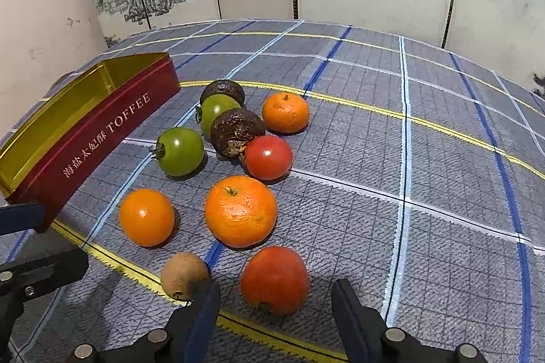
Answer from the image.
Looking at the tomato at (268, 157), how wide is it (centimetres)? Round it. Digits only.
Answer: 3
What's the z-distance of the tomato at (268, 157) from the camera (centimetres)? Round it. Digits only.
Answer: 16
